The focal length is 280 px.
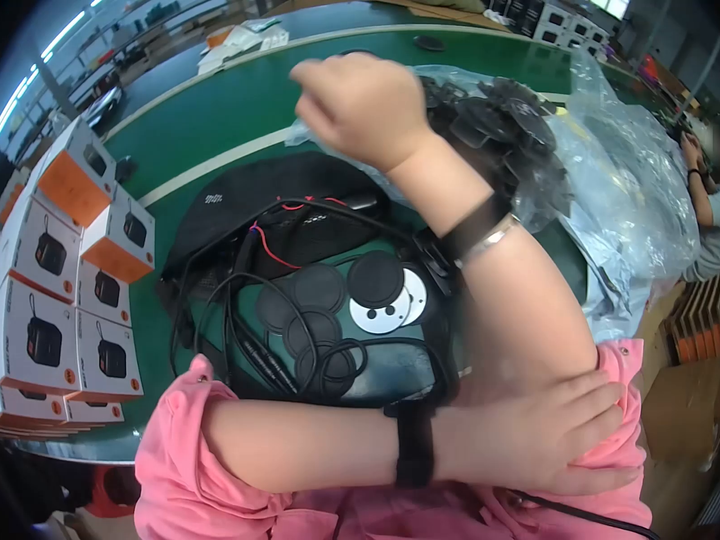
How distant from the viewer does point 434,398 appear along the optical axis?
0.252 metres

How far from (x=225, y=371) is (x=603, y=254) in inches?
19.52

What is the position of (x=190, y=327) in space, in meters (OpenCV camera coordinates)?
(-0.207, 0.069, 0.286)

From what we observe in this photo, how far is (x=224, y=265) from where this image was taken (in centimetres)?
30.2

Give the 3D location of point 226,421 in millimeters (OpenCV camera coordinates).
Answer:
(-91, 100, 150)

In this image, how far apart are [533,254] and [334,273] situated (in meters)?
0.202

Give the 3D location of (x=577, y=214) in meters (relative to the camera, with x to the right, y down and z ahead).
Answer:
(0.309, -0.082, 0.301)

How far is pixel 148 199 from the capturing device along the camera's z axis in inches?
13.58

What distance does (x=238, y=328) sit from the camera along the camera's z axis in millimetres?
270

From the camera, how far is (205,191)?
0.992 feet

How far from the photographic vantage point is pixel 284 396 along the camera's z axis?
9.92 inches

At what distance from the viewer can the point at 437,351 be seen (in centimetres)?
26.1

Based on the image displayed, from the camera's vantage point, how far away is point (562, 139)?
0.297 metres

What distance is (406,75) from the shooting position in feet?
0.526
